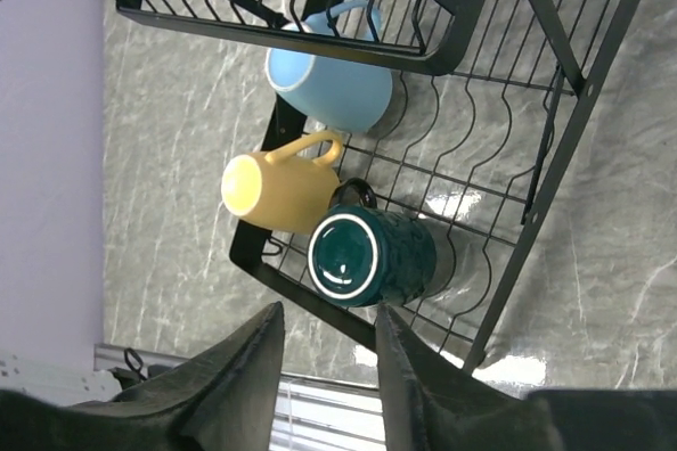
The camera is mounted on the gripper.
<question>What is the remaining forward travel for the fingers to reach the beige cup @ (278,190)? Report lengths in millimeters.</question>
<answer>227 mm ahead.</answer>
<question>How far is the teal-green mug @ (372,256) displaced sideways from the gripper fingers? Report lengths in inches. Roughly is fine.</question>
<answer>I'd say 1 in right.</answer>
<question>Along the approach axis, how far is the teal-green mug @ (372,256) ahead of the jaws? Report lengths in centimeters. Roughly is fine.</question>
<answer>Close to 14 cm.</answer>
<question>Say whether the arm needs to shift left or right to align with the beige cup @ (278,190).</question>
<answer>The answer is left.</answer>
